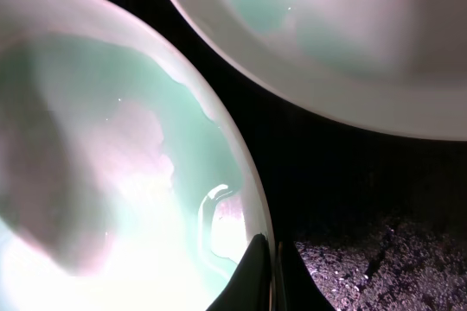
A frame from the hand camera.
Does the right side of the frame lie nearer to the tray at pixel (407, 108) than the left side does?
(1) no (2) yes
=> (2) yes
A vertical line starts at the photo's centre and slides sideways. To reach a side edge without ever crossing the plates at pixel (95, 155), which way should it slide, right or left?
(1) left (2) right
=> (2) right
